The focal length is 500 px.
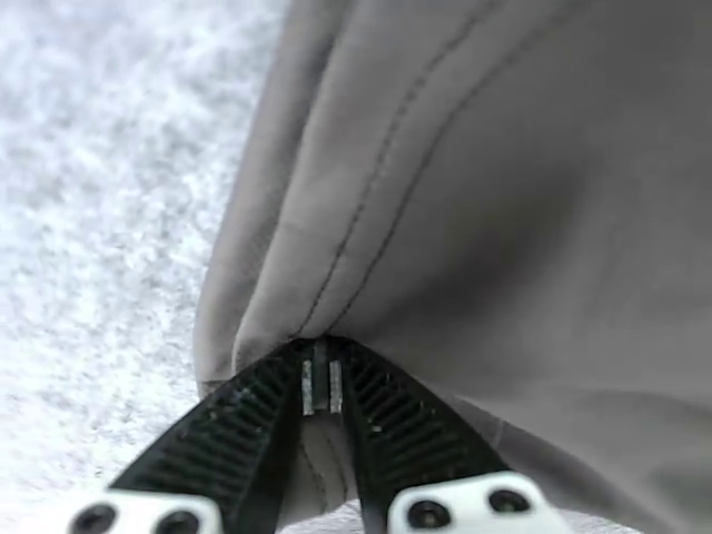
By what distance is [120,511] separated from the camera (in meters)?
0.072

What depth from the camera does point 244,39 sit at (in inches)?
2.24

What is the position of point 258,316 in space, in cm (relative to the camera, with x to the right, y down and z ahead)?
(-1.7, 1.1, 10.0)

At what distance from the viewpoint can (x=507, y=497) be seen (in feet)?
0.249

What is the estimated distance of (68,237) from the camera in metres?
0.086

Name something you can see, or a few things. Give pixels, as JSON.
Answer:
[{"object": "shirt", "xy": [501, 200]}]

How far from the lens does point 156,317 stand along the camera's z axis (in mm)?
104

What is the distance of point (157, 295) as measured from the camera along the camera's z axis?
9.7 centimetres

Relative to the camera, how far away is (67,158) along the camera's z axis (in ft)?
0.238

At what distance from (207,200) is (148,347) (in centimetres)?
5.2

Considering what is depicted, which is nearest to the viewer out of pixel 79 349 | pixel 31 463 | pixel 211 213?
pixel 211 213

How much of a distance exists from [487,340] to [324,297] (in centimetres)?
3.6

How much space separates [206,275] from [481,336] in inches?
2.21

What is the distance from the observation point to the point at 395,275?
0.303 ft

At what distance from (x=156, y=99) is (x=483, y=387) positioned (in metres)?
0.091

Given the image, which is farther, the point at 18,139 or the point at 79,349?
the point at 79,349

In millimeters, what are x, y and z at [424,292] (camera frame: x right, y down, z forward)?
(16, 6, 96)

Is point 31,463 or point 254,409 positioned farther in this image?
point 31,463
